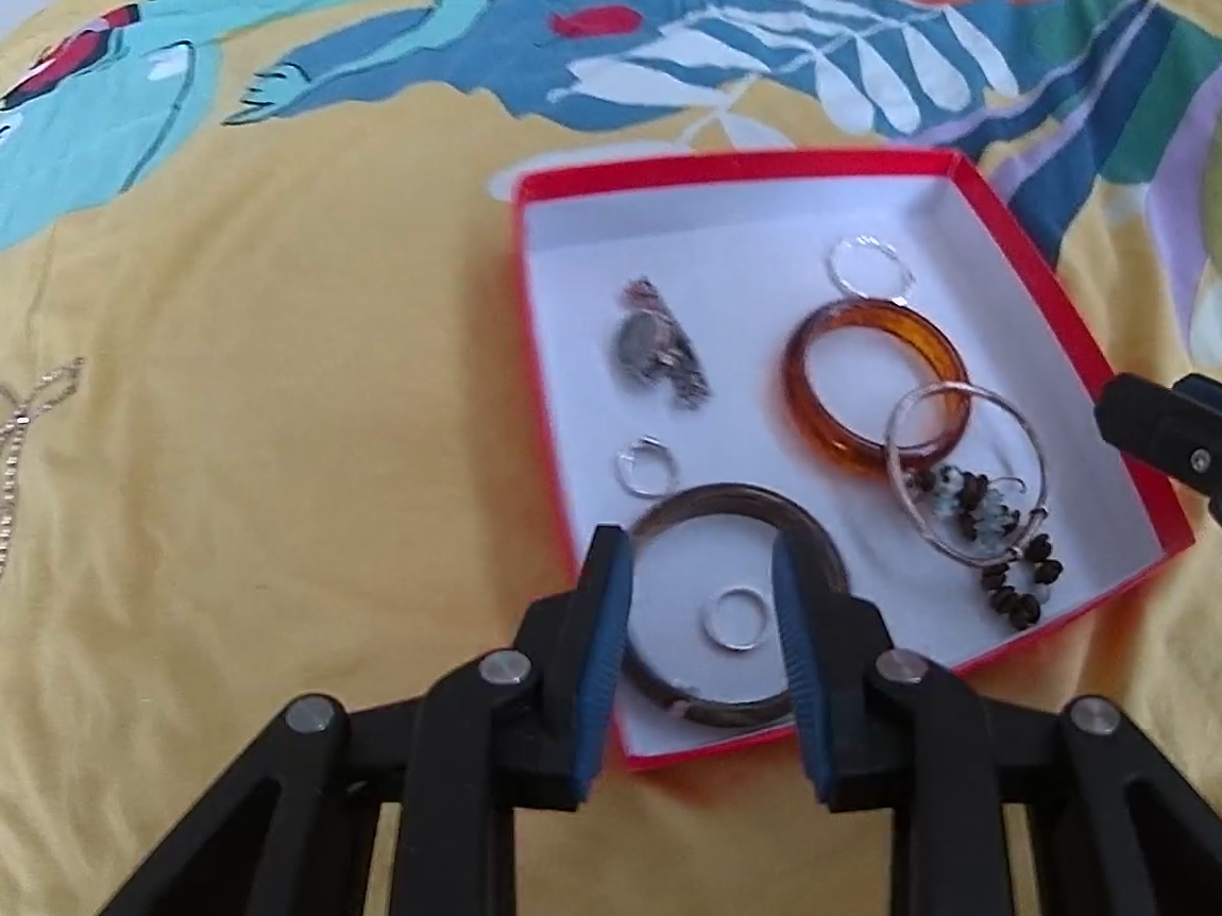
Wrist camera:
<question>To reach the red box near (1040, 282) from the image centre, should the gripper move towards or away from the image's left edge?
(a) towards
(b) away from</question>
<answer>(b)</answer>
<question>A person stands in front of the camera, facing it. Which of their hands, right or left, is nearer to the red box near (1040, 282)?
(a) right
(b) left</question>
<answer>(b)</answer>
